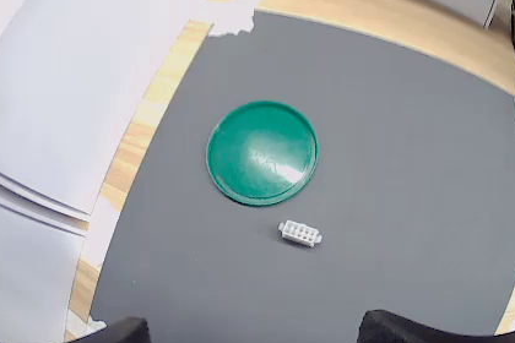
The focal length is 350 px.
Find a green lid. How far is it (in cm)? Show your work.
Pixel: (264, 152)
Endpoints: (206, 153), (318, 153)
Apparent size = 318 - 206 = 112 px
Physical size ~ 8.8 cm
Distance from the camera = focal length * physical size / apparent size = 350 * 8.8 / 112 = 27.5 cm
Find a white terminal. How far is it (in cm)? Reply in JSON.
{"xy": [299, 234], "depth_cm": 23.1}
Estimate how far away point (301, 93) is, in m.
0.294
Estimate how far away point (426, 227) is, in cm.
23.1
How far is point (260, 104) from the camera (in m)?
0.290
